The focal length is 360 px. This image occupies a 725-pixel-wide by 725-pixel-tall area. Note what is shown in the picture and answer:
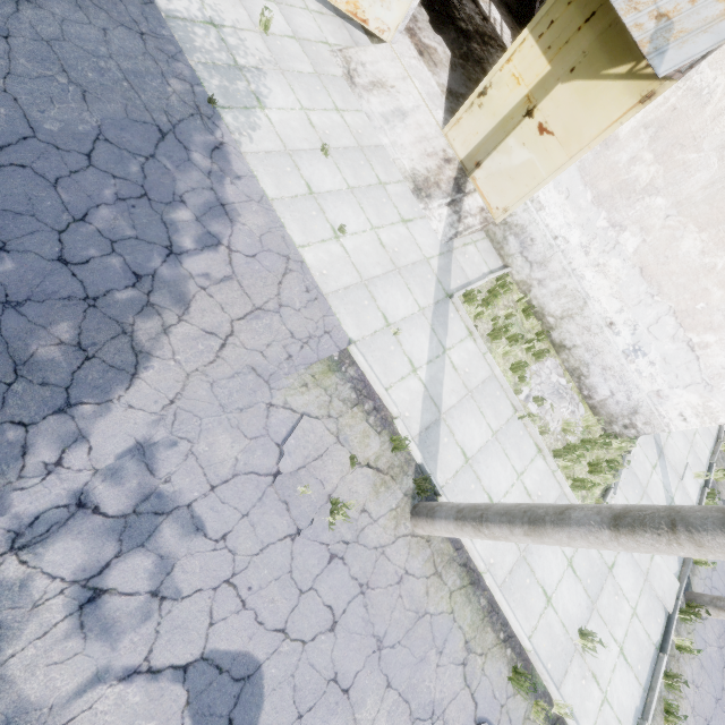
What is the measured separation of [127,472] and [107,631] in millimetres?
1570

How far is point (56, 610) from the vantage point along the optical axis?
361 centimetres

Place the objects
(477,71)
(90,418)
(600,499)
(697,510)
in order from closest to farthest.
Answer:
(697,510) → (90,418) → (600,499) → (477,71)

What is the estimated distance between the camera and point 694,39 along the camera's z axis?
5.39 metres

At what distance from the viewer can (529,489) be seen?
24.7 ft

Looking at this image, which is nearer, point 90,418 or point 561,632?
point 90,418

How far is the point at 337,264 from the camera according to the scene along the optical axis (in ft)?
22.5

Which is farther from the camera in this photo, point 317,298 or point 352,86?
point 352,86

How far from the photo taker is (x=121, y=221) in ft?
16.8

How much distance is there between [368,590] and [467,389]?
13.6 feet

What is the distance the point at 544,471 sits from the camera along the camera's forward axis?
7.93 m

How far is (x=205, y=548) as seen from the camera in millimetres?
4391

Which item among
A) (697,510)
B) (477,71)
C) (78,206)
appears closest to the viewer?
(697,510)

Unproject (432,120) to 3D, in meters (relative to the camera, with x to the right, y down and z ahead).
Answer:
(1.84, -6.39, 9.57)

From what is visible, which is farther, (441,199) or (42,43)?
(441,199)

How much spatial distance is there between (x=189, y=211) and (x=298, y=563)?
5466 mm

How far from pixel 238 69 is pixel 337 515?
8.51 meters

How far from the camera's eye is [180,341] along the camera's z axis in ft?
16.4

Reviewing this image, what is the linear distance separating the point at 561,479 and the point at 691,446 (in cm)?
769

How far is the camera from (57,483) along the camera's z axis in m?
3.91

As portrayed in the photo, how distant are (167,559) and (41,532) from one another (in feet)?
4.11

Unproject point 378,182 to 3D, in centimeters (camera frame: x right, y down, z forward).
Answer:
(37, -409, 826)

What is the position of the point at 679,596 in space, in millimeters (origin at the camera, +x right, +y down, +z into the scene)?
(7622, 5631, 8727)
